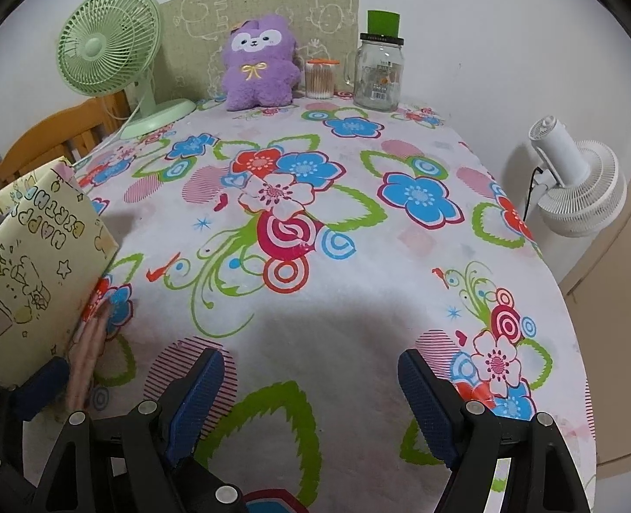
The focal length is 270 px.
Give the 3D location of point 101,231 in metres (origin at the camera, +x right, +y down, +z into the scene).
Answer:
(-0.167, -0.025, 0.160)

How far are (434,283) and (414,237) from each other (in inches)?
1.68

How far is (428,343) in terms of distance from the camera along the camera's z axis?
0.134 m

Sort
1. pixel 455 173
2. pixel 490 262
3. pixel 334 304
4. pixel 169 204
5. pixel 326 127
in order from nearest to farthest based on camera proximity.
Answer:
pixel 334 304
pixel 490 262
pixel 169 204
pixel 455 173
pixel 326 127

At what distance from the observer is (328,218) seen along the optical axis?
202 mm

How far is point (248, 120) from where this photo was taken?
366 mm

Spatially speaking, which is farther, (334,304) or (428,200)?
(428,200)

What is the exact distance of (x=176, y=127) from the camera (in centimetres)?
38.1

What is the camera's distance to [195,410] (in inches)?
2.95

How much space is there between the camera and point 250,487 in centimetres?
8.4

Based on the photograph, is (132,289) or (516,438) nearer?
(516,438)

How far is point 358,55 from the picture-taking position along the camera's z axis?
35.2 cm

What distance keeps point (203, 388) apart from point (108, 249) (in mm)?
164

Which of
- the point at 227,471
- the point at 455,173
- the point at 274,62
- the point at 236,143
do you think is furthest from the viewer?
the point at 274,62

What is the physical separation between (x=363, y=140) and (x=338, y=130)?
0.042 meters

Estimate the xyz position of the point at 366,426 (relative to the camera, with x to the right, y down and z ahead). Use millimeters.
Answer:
(24, 79, 106)

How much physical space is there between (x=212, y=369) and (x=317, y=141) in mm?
276

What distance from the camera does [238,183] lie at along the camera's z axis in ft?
0.778

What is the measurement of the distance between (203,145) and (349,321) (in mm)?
293

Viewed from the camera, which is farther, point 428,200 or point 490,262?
point 428,200

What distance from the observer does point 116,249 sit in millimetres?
181

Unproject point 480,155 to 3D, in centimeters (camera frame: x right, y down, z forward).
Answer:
(42.5, -27.2, 56.7)

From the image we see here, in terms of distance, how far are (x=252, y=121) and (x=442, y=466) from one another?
43.4 cm
